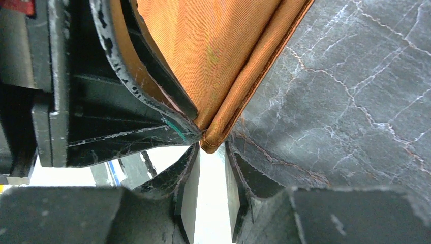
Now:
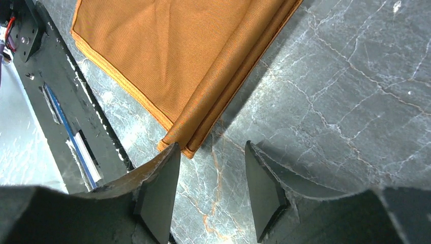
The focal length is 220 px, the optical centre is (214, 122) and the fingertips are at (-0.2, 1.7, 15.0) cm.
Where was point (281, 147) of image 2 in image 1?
[313, 151]
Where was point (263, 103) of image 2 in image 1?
[290, 99]
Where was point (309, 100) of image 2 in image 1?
[349, 93]
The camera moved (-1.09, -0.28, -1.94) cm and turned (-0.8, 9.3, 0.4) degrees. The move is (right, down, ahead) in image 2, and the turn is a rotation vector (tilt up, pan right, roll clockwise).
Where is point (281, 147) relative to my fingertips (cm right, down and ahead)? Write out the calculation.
Match in image 1: (313, 151)
Lens distortion: small
Corrected for the turn = (313, 151) rotated by (0.8, -9.3, -0.4) degrees = (273, 146)
Shift in x = 273 - 281 = -8 px, too small to triangulate
Depth: about 14.6 cm
Right of the camera = (x - centre x) * depth / focal length = (281 - 214) * 14.6 / 220 = 4.4 cm
Down from the camera = (y - centre y) * depth / focal length = (147 - 122) * 14.6 / 220 = 1.7 cm
From the fingertips = (right, down, depth) - fingertips = (4.4, 1.7, 14.6) - (-0.2, 1.7, 15.0) = (4.6, 0.0, -0.4) cm
Would the fingertips close on that exact spot? maybe
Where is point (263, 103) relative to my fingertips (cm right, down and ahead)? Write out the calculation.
Match in image 1: (290, 99)
Lens distortion: small
Corrected for the turn = (290, 99) rotated by (0.8, -9.3, -0.4) degrees = (252, 97)
Shift in x = 252 - 263 = -11 px
Pixels from centre = 252 - 214 = 38 px
Depth = (focal length * move right - pixels from centre * move ahead) / shift = (220 * (-1.09) - 38 * (-1.94)) / (-11) = (-239.8 - (-73.72)) / (-11) = -166.08 / (-11) = 15.1 cm
Right of the camera = (x - centre x) * depth / focal length = (263 - 214) * 15.1 / 220 = 3.4 cm
Down from the camera = (y - centre y) * depth / focal length = (103 - 122) * 15.1 / 220 = -1.3 cm
From the fingertips = (right, down, depth) - fingertips = (3.4, -1.3, 15.1) - (-0.2, 1.7, 15.0) = (3.6, -3.0, 0.1) cm
Would the fingertips close on that exact spot? no
